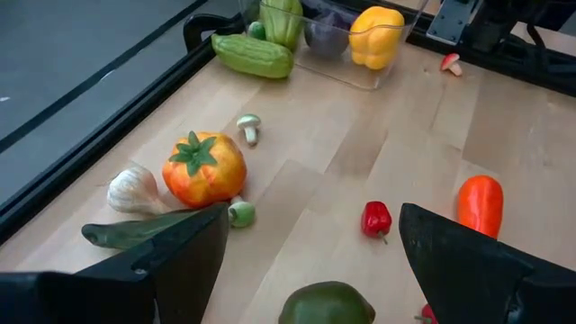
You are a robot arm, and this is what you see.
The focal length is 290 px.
By what amount is point (409, 79) deeper than point (561, 213)?
A) 23.1 cm
B) 6.2 cm
C) 11.9 cm
Answer: C
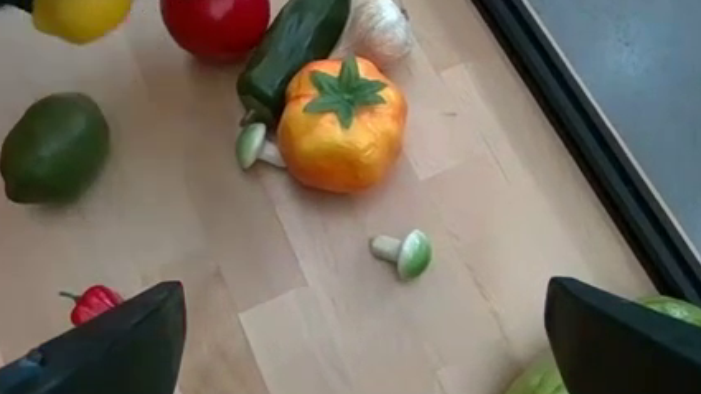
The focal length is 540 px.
By what amount is point (652, 43) deeper than point (164, 111)?
A) 36.9 cm
B) 62.8 cm
C) 107.0 cm
D) 182.2 cm
Answer: C
